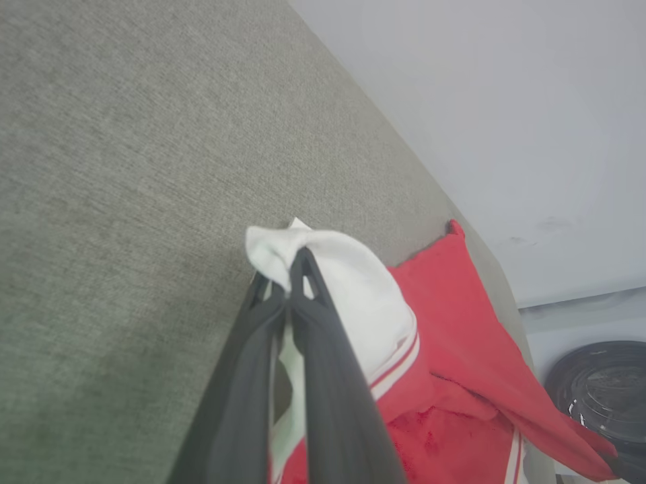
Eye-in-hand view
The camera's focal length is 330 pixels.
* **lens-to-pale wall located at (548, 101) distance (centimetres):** 57.7
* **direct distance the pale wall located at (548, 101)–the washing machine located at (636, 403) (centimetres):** 122.7
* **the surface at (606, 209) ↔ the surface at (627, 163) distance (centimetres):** 16.1
